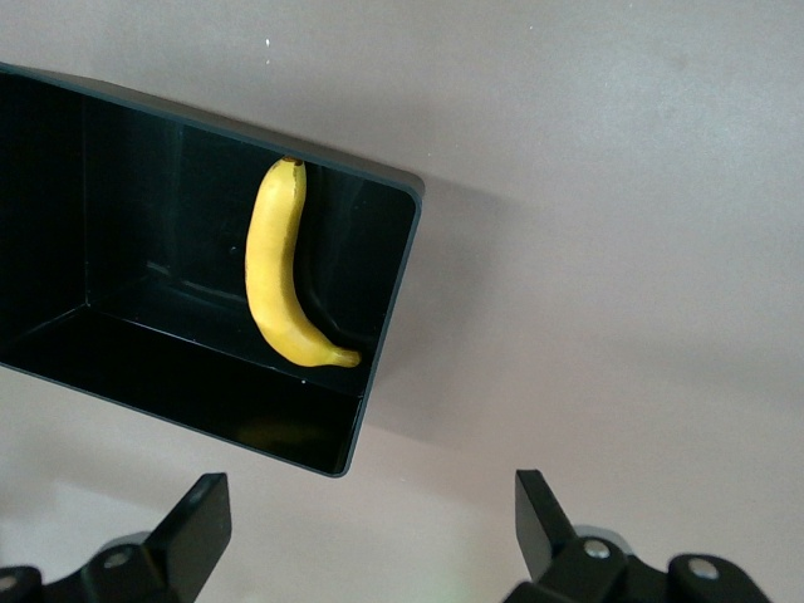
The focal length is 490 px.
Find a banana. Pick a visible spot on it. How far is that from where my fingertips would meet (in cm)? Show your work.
Where the fingertips would meet: pixel (372, 480), depth ≈ 16.4 cm
Banana: pixel (289, 332), depth ≈ 42.0 cm
Forward = object depth - fingertip depth = 42.0 - 16.4 = 25.6 cm
Right of the fingertips ≈ -8.9 cm
Down from the fingertips ≈ -3.5 cm
Distance = √(forward² + right² + down²) = √(25.6² + (-8.9)² + (-3.5)²) = 27.3 cm
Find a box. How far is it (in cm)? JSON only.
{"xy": [130, 187], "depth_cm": 43.3}
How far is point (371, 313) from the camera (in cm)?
44.2
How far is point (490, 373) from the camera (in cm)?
44.3
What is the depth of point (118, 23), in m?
0.383
